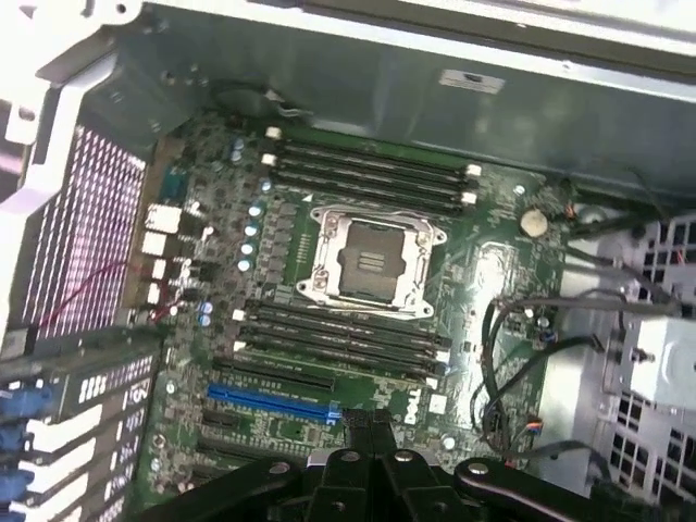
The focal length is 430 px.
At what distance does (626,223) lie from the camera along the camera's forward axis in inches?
13.24

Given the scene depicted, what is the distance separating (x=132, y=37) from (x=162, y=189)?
0.420ft

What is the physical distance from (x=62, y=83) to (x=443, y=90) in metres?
0.186

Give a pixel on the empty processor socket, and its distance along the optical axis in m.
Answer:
[371, 259], 0.320 m

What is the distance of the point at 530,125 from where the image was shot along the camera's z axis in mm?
248

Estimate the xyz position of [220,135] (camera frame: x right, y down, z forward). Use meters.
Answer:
(-0.097, -0.100, 0.328)

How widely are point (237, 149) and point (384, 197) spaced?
117 millimetres

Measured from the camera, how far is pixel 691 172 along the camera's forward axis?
0.866 ft

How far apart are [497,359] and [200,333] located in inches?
8.76

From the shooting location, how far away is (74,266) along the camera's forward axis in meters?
0.233

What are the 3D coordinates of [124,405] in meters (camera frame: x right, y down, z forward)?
(-0.147, 0.092, 0.280)

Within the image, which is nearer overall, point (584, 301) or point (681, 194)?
point (584, 301)

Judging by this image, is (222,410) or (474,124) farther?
(222,410)

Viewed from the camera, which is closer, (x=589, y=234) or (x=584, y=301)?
(x=584, y=301)

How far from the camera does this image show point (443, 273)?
1.054 feet

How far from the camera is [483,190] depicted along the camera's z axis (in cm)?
32.5

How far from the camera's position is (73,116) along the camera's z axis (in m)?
0.191

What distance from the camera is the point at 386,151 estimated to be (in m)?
0.327
